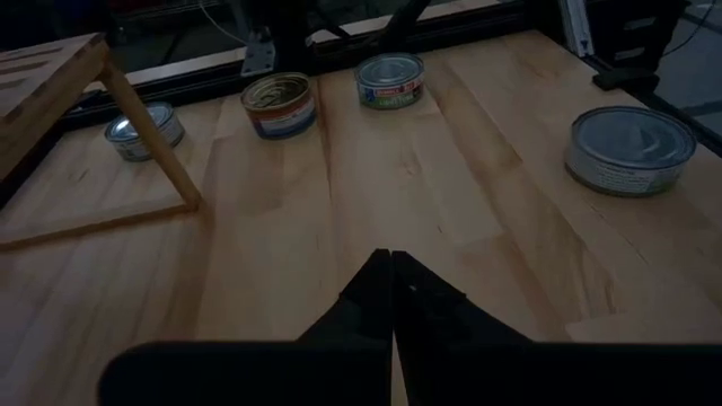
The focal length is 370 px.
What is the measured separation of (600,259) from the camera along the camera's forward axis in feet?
0.841

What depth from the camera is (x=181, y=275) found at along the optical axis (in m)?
0.309

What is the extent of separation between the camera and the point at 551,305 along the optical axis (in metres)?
0.240

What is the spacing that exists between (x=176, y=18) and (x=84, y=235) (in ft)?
12.060

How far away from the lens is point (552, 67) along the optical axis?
1.490 feet

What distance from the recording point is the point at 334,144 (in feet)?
1.344

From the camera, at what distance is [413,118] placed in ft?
1.380

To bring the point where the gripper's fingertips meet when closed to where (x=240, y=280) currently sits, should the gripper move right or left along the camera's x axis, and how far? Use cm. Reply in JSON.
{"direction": "left", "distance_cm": 11.0}

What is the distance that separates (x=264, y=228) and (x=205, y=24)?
3.668 metres

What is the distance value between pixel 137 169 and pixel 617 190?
1.648 ft

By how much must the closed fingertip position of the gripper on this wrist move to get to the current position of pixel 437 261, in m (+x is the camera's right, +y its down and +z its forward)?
(0.046, 0.022, 0.169)

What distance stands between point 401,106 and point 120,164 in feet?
1.175

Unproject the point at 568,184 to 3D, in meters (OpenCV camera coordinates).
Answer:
(0.176, -0.019, 0.313)

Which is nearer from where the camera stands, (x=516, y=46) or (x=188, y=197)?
(x=188, y=197)

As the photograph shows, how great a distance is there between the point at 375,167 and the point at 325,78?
232mm

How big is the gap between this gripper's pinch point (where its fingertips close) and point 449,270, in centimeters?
17.3

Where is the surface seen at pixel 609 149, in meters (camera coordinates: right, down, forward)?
(0.198, -0.046, 0.290)

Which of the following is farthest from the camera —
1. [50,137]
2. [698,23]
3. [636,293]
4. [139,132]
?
[698,23]

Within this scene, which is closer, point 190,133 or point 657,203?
point 657,203

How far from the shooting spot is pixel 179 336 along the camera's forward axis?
268 millimetres

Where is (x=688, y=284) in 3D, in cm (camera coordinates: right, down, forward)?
(21.1, 5.1, 23.4)

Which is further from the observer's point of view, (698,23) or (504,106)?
(698,23)

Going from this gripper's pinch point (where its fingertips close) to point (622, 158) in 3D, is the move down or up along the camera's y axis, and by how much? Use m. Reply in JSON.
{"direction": "up", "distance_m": 0.056}

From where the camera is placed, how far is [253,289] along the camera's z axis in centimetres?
28.7

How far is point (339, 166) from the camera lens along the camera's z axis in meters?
0.381

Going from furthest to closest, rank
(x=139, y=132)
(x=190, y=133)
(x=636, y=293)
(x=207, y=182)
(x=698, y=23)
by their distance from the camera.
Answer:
(x=698, y=23)
(x=190, y=133)
(x=207, y=182)
(x=139, y=132)
(x=636, y=293)

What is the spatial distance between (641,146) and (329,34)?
0.475 m
